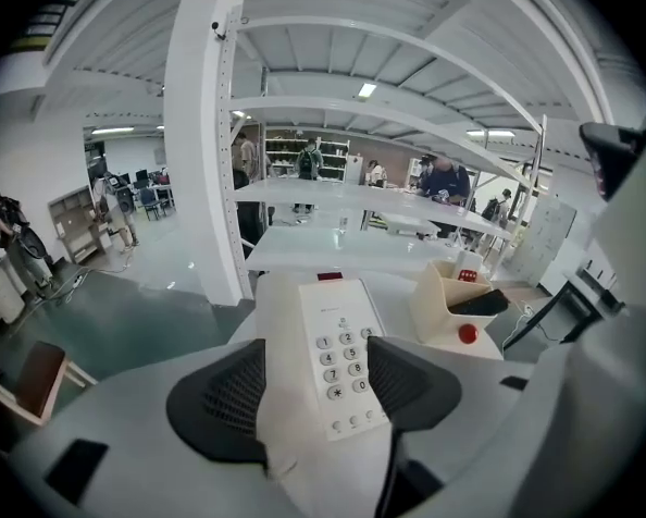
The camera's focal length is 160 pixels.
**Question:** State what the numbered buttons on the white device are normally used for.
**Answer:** dialing phone numbers

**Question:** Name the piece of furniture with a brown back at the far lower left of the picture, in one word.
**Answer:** chair

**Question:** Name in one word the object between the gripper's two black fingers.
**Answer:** telephone

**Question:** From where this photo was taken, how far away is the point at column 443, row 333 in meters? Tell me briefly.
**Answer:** Around 0.205 metres.

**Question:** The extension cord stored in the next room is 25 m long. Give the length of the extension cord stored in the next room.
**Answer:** The extension cord is 25 m long.

